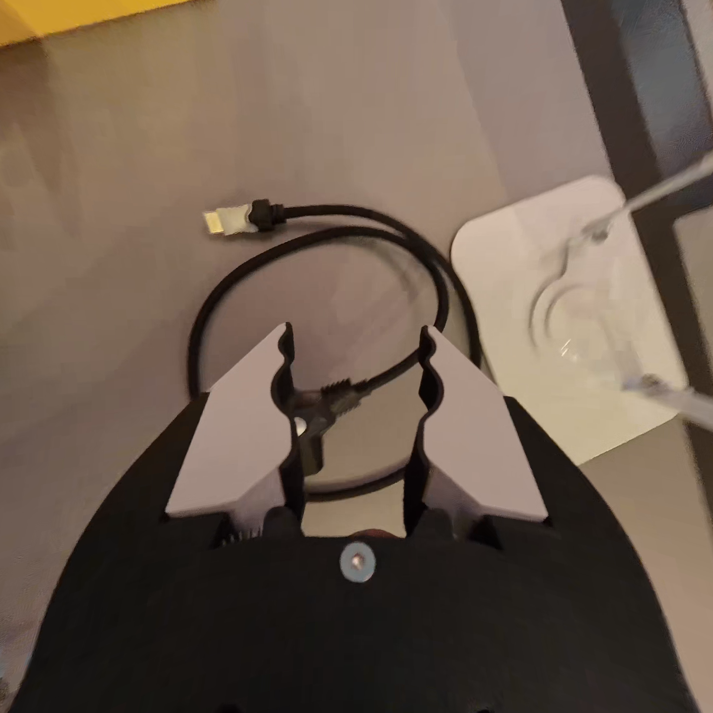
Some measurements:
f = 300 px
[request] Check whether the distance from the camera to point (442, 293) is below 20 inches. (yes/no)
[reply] yes
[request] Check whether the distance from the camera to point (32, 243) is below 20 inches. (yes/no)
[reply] yes
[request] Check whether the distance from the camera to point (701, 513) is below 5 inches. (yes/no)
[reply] no
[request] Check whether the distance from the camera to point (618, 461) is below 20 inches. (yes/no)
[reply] yes
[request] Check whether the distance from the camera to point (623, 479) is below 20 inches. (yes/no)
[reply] yes
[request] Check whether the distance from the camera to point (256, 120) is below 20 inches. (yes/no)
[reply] yes
